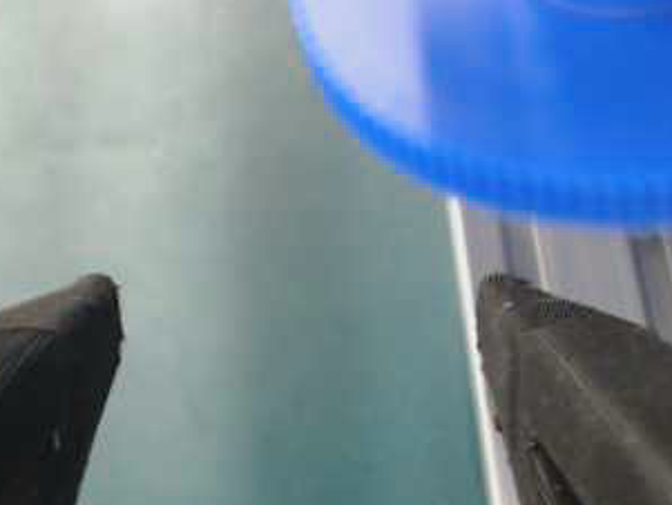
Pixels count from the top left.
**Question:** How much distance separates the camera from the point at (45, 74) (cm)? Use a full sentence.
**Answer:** The depth of the point at (45, 74) is 42.2 cm.

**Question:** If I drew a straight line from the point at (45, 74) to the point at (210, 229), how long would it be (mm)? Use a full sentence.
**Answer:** The point at (45, 74) and the point at (210, 229) are 77 mm apart.

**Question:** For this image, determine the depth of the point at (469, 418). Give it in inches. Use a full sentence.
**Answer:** The point at (469, 418) lies at roughly 13.7 in from the camera.

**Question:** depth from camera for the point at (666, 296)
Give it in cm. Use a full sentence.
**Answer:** Relative to the camera, the point at (666, 296) sits at a depth of 34.6 cm.

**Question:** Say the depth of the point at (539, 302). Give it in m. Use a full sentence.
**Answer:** The camera is separated from the point at (539, 302) by 0.140 m.

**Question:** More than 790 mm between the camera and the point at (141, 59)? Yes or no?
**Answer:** no

